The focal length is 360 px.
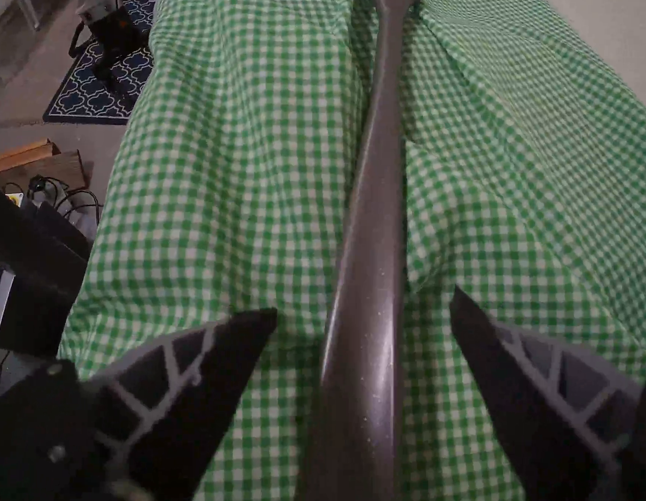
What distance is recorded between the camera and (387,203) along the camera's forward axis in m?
0.133

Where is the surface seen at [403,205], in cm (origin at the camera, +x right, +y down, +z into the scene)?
(3.3, -1.9, 14.8)

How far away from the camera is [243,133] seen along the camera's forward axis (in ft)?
0.532

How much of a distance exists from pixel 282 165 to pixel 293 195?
0.050 feet

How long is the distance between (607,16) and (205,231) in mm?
353

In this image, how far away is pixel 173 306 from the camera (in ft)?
0.445

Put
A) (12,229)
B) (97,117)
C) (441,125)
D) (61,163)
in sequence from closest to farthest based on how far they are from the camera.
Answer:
(441,125) < (12,229) < (61,163) < (97,117)

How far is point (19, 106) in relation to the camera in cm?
140.6

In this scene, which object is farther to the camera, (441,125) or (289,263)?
(441,125)

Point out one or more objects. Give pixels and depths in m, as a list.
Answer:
- shoehorn (367, 249): 0.122 m

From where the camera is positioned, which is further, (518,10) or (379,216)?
(518,10)

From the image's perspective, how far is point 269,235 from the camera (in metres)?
0.144

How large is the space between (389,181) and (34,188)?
1.372 m

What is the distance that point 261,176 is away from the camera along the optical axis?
0.155 meters

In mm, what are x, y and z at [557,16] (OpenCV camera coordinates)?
(219, -219, 279)

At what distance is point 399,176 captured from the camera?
0.477ft

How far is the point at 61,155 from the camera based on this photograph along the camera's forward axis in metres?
1.223

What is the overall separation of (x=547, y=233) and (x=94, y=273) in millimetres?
190
